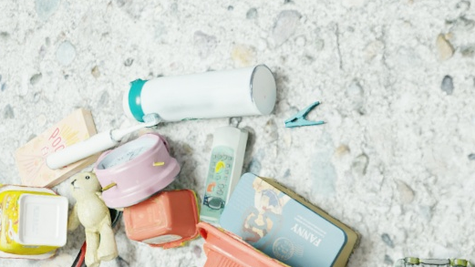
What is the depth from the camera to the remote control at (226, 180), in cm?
114.7
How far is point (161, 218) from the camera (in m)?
1.14
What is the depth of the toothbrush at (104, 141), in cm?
123.8
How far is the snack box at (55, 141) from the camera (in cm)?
133.6
